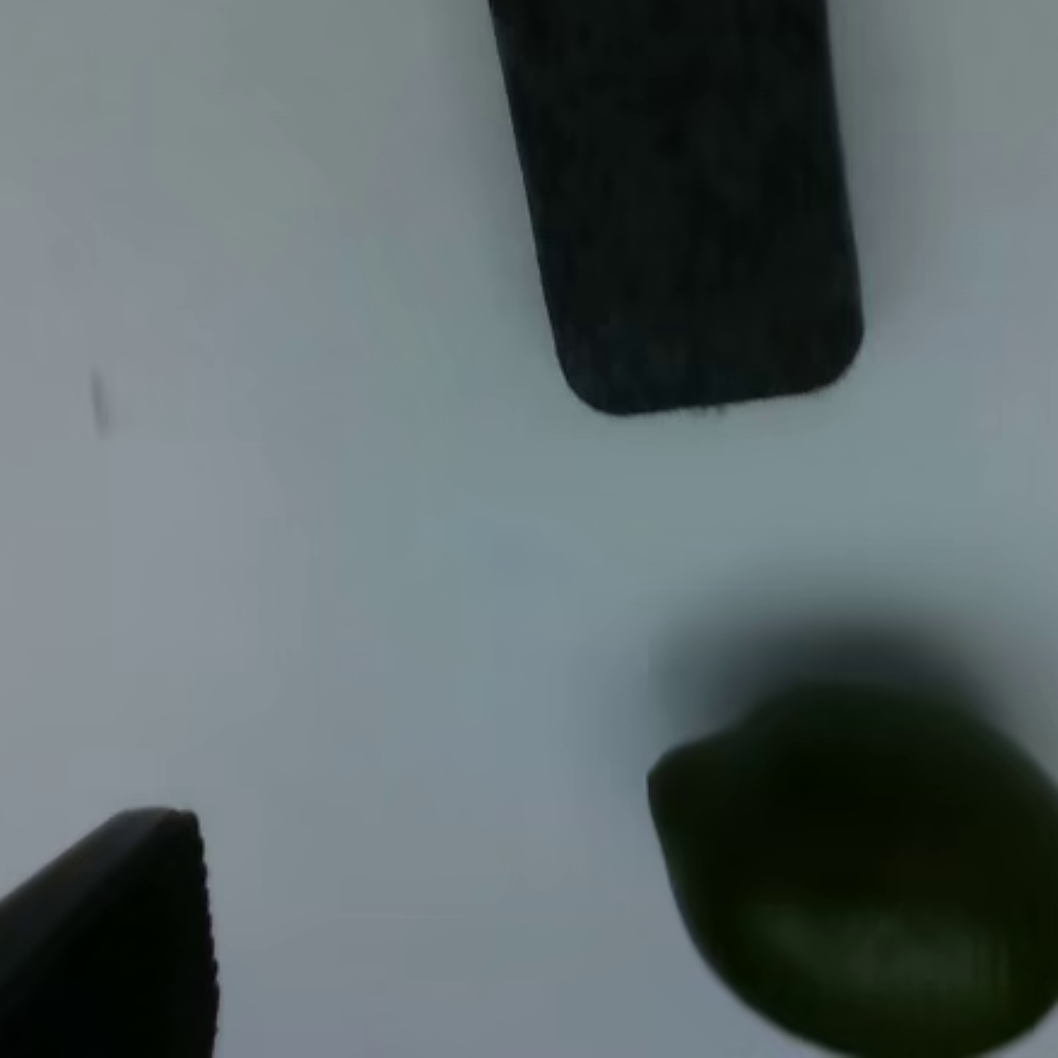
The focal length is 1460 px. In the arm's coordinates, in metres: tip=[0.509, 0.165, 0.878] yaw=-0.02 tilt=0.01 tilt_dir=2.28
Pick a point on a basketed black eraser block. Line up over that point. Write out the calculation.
Basketed black eraser block: at (661, 22)
Spot straight below the gripper: (679, 355)
Offset right in the image ≈ -0.003 m
Offset up in the image ≈ 0.054 m
Image right, in the arm's axes = (cos(yaw), sin(yaw)) = (cos(-0.02), sin(-0.02)) = (1.000, -0.020)
Image up, in the arm's axes = (-sin(yaw), cos(yaw)) = (0.020, 1.000)
Move = offset right * image right + offset up * image up = -0.003 * (1.000, -0.020) + 0.054 * (0.020, 1.000) = (-0.002, 0.054) m
Goal = tip + move = (0.509, 0.165) + (-0.002, 0.054) = (0.507, 0.219) m
Distance to move = sqrt((-0.002)^2 + 0.054^2) = 0.054 m
Lined up before the move (within 0.02 m)? 0.054 >= 0.02, so no
